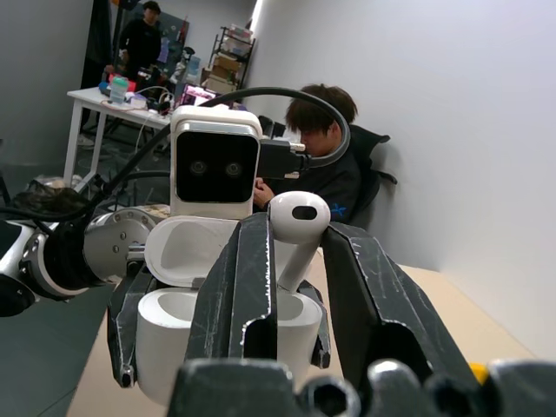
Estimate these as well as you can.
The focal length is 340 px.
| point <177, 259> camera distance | 0.141 metres |
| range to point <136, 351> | 0.101 metres |
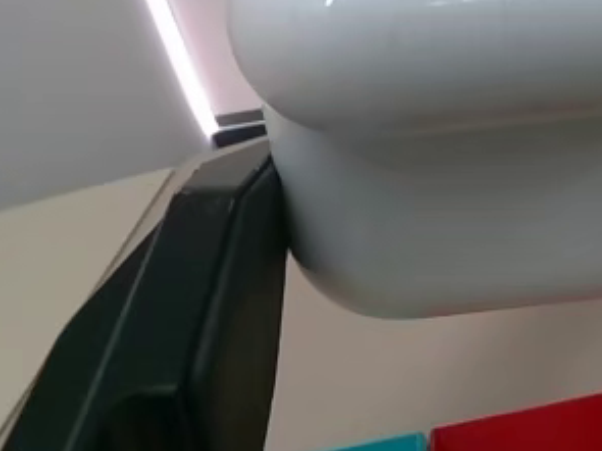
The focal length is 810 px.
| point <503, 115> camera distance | 0.073 metres |
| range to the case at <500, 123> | 0.074 metres |
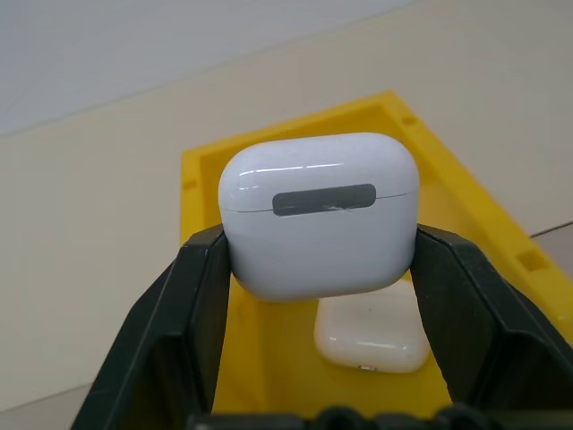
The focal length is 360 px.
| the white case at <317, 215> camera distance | 0.084 metres |
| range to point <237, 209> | 0.083 metres |
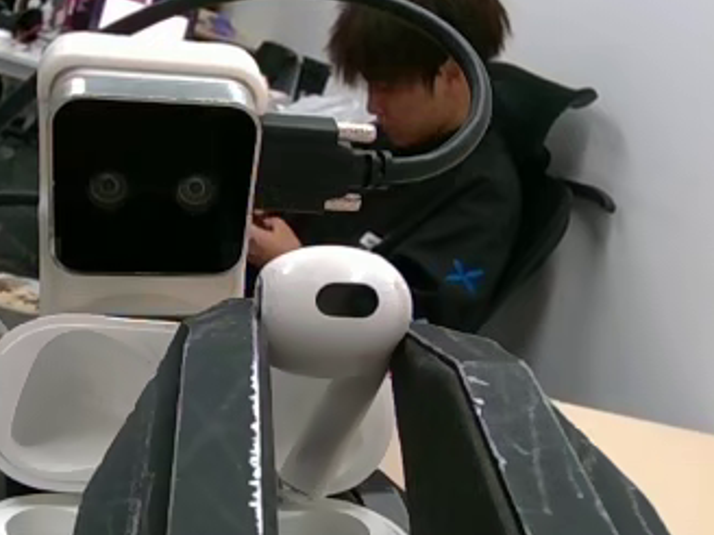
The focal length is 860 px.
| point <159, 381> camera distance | 0.077 metres |
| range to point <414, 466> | 0.090 metres |
